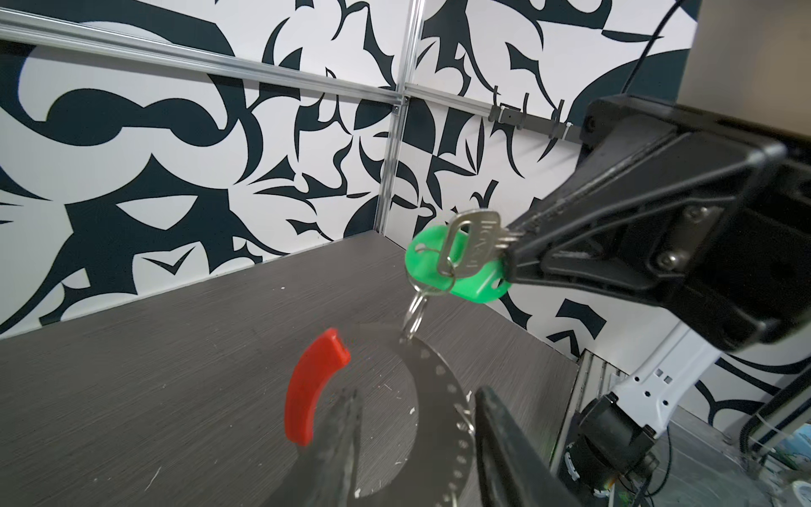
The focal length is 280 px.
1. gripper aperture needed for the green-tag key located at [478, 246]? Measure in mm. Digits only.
34
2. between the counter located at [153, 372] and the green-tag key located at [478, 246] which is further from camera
counter
